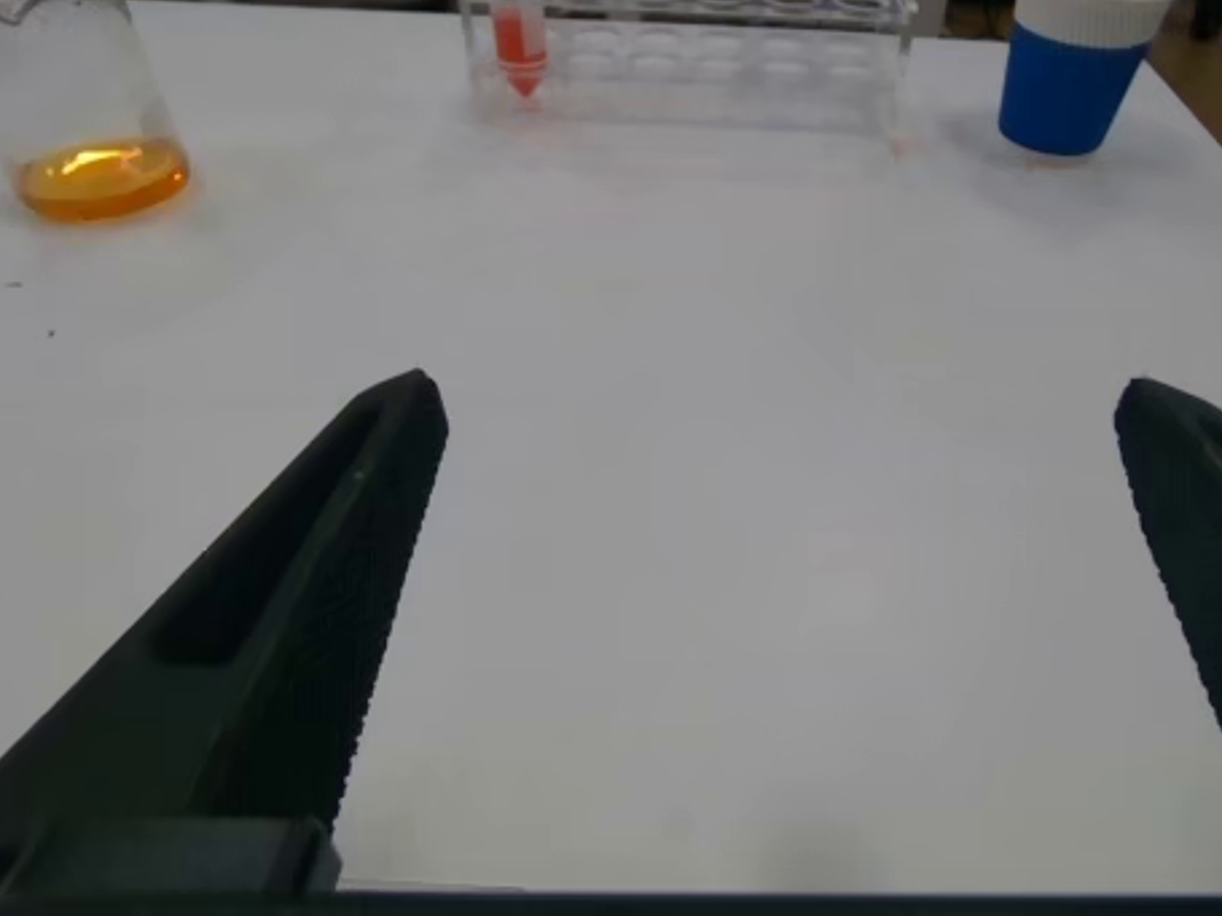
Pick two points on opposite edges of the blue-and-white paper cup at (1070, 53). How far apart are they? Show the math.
Physical span ≈ 6.5 cm
Edges: (1011, 44), (1138, 65)
Span in pixels = √((1138 − 1011)² + (65 − 44)²) = 129 px
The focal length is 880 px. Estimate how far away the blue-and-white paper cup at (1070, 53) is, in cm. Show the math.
Depth = focal length × physical span / span in pixels = 880 × 6.5 / 129 = 44.3 cm
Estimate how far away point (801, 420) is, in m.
0.331
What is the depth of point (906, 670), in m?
0.257
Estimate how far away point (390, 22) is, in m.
0.607
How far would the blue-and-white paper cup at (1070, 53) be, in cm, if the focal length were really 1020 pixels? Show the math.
Depth = focal length × physical span / span in pixels = 1020 × 6.5 / 129 = 51.4 cm
